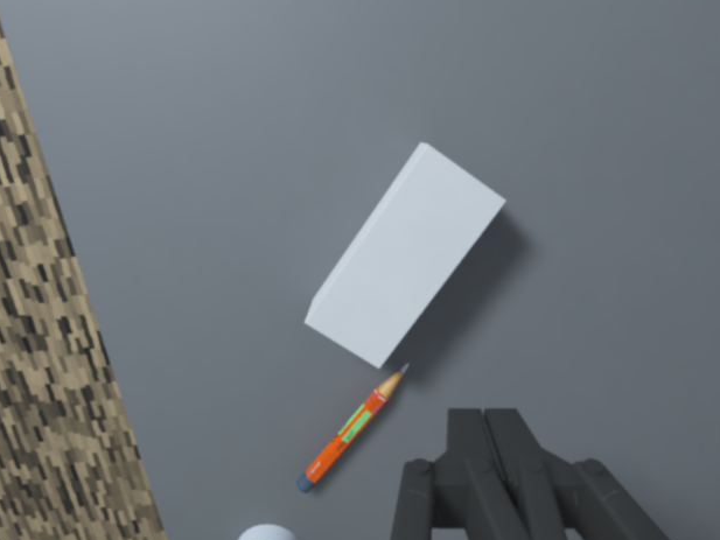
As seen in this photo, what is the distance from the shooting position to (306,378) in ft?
0.91

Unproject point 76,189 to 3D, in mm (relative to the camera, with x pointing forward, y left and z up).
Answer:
(250, 146, 42)

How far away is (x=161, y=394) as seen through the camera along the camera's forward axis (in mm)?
282

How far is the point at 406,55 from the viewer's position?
226 mm

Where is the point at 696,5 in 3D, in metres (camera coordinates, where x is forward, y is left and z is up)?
(0.214, -0.159, 0.125)

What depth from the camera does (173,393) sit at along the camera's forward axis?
0.28m

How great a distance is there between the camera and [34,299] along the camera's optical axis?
1.19 metres

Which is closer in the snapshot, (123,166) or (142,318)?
(123,166)

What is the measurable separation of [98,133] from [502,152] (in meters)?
0.20

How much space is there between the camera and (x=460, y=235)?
0.703 feet

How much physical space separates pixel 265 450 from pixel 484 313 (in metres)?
0.16

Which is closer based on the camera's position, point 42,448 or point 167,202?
point 167,202

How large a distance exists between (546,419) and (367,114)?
203 mm

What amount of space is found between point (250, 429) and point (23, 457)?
1.39 metres

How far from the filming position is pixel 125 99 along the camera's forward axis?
0.775 feet

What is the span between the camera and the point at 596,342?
264 millimetres
